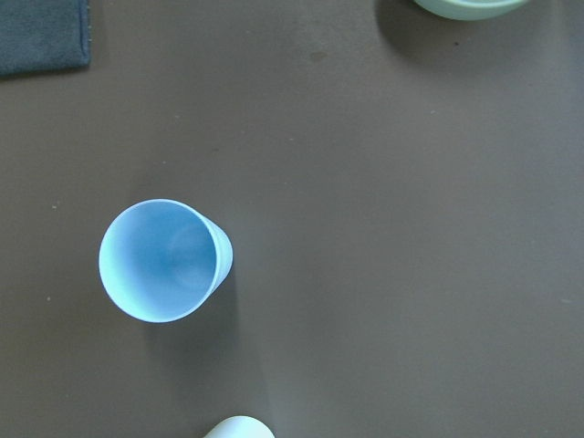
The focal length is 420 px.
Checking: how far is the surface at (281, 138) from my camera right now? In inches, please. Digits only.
13.6
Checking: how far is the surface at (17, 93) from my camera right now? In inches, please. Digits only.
14.5
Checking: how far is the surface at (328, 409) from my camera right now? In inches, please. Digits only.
12.9
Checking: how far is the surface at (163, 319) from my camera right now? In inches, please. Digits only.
10.2
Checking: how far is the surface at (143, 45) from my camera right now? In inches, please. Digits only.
14.2
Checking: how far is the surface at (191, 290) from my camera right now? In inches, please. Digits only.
13.4
